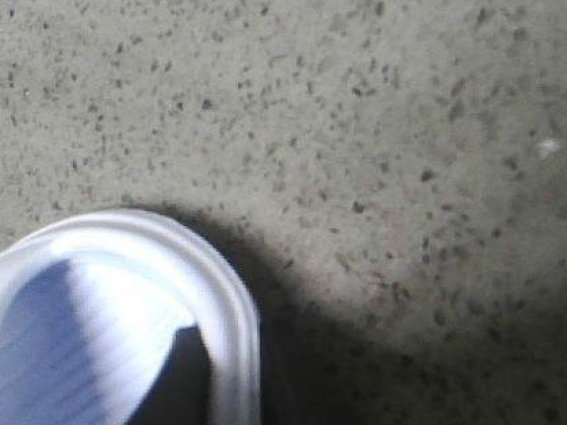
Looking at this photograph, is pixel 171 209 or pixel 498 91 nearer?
pixel 498 91

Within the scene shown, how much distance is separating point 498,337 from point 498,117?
1.44 inches

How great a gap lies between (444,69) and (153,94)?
73 millimetres

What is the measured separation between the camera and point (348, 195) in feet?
0.42

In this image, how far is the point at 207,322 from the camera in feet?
0.36

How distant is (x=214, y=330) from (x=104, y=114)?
8.4 cm

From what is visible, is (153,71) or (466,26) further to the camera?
(153,71)

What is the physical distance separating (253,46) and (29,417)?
95 millimetres

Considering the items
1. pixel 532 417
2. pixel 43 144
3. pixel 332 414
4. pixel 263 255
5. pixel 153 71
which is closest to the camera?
pixel 332 414

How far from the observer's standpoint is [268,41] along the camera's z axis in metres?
0.14

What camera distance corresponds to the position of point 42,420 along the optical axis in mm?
144

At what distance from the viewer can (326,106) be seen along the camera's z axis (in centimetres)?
13.3

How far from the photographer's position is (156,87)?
0.527ft

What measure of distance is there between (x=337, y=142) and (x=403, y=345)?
0.04m

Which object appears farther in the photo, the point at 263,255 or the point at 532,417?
the point at 263,255

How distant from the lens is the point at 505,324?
0.360 feet

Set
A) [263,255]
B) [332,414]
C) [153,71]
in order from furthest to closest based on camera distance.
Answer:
1. [153,71]
2. [263,255]
3. [332,414]

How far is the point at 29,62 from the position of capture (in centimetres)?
19.1

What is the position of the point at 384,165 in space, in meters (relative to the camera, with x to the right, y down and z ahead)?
(0.019, -0.009, 0.125)

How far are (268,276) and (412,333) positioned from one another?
32mm

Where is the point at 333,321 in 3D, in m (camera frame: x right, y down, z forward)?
(0.009, 0.020, 0.126)

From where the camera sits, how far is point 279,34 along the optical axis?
142mm

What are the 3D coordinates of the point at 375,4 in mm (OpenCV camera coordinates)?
(18, -41, 130)
